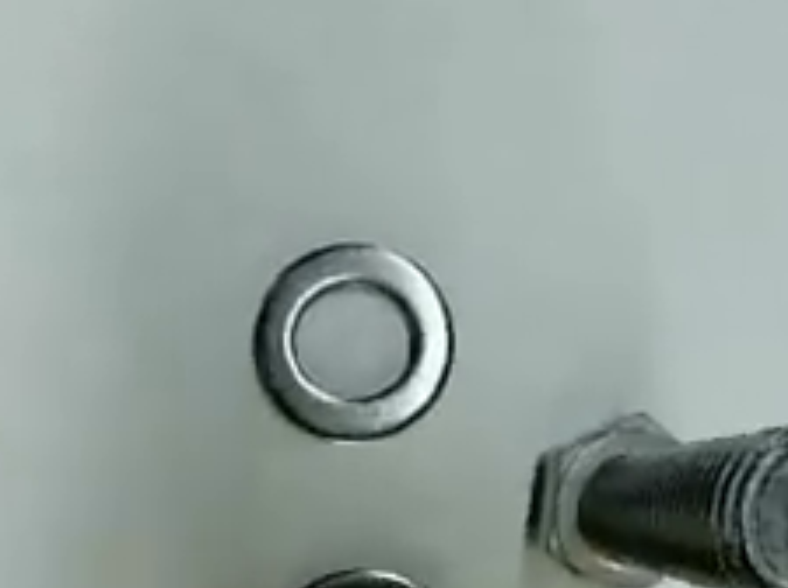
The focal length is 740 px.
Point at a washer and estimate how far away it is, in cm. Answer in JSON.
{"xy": [348, 264], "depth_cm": 14.0}
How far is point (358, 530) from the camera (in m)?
0.130
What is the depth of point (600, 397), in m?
0.134
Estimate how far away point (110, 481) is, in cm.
13.3
